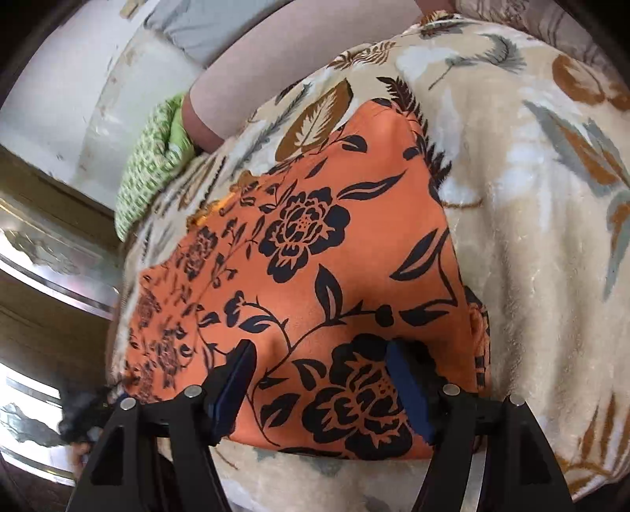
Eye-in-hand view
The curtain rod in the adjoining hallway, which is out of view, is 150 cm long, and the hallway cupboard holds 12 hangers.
> depth check: the orange floral garment @ (334, 256) vs the point at (507, 290), which is farther
orange floral garment @ (334, 256)
> Estimate the distance that separates the point at (444, 243) and the orange floral garment @ (334, 256). (Unit: cm) Roughly is fine.
6
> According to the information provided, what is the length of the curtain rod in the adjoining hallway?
150 cm
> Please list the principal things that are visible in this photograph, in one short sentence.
The photograph shows an orange fabric item with black flowers, a beige leaf-patterned blanket, a pinkish-mauve cushion or roll, a green-and-white patterned item, and a black gripper with blue-tipped jaws.
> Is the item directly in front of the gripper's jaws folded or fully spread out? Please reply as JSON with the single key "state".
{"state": "folded"}
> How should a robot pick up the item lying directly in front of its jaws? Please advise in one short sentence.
It should pinch the layers together gently at an edge and lift slowly, so that the fabric does not unfold or catch the bedding beneath it.
